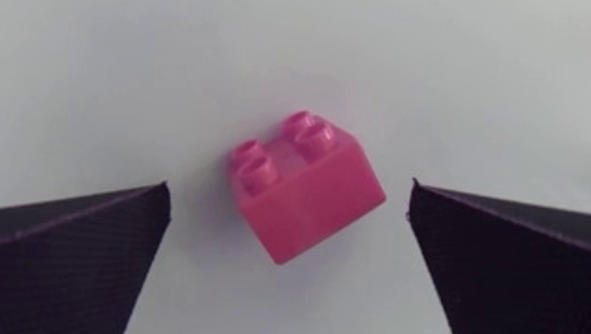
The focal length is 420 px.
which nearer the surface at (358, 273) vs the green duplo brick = No green duplo brick in view
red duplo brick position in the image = (306, 186)
